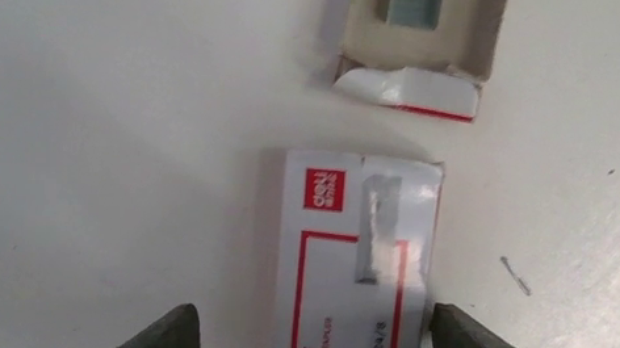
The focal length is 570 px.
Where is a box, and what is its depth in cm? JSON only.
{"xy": [359, 206], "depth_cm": 13.5}
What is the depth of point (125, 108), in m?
0.152
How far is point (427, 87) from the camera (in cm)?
13.9
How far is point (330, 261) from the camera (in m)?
0.138
